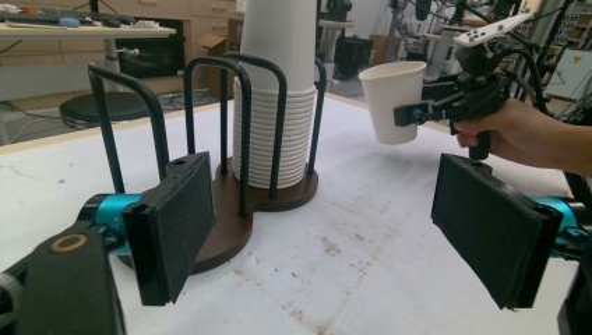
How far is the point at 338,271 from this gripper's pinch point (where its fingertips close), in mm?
134

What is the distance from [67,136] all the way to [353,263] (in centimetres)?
37.7

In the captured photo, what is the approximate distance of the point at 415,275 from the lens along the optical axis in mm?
230

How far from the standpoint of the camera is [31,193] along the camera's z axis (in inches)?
10.57

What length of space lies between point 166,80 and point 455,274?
2932mm

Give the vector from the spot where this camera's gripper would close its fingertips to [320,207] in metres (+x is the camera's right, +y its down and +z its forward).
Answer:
(0.014, 0.031, 0.184)

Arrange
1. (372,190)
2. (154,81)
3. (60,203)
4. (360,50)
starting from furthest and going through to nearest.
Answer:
(360,50) > (154,81) > (372,190) > (60,203)

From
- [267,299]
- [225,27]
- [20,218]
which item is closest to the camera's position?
[267,299]

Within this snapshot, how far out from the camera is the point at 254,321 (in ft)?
0.601

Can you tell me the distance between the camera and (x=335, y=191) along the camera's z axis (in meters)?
0.327

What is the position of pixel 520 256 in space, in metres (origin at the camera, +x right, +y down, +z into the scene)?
(0.051, 0.020, 0.068)

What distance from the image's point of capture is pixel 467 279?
0.763 feet

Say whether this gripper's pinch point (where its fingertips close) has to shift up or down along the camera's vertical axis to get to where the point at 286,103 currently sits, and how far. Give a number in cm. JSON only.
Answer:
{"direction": "up", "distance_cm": 6.1}

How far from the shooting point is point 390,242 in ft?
0.860

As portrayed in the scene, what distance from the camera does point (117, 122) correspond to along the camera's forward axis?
3.364ft

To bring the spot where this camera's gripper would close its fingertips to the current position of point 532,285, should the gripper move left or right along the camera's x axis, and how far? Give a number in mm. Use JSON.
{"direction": "right", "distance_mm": 44}

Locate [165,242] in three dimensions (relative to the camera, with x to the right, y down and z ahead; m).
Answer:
(-0.030, 0.017, 0.070)

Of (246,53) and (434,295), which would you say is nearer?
(434,295)

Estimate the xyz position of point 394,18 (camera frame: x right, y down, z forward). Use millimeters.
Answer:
(1206, -1831, 3710)

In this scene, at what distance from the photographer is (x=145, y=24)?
5.164 ft

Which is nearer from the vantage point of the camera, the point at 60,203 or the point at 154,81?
the point at 60,203

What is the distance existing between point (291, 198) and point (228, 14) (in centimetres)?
297.3

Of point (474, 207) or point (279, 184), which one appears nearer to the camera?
point (474, 207)

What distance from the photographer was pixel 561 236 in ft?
0.237

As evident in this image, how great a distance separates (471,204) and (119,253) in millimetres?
96

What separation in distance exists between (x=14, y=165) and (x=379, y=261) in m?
0.366

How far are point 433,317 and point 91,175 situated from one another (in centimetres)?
32.9
